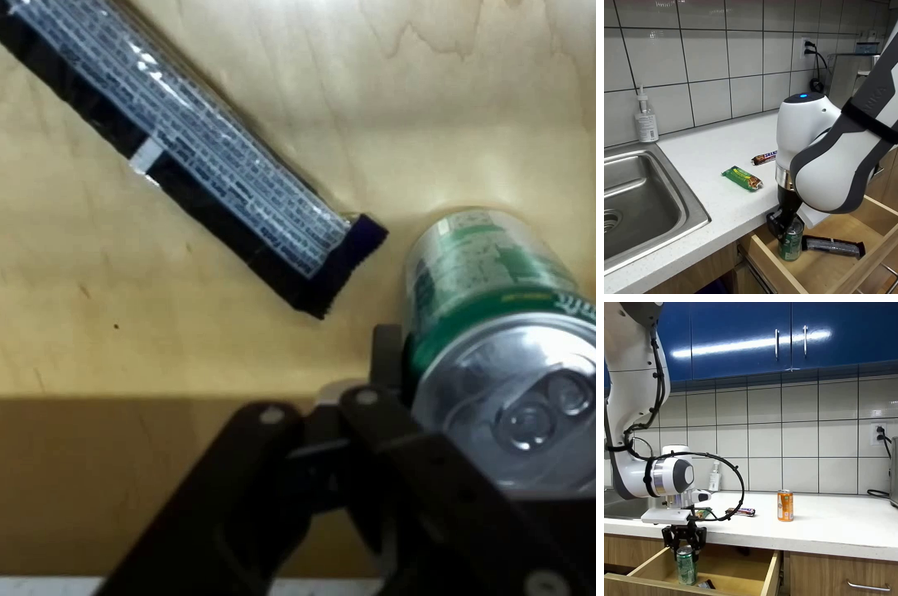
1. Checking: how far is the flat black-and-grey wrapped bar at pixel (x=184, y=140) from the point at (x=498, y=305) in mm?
119 mm
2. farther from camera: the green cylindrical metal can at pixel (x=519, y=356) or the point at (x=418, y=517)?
the green cylindrical metal can at pixel (x=519, y=356)
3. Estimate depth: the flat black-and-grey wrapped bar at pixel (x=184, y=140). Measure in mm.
201 mm
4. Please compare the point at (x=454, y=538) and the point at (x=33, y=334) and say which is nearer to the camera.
the point at (x=454, y=538)
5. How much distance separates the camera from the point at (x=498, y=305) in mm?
129 mm
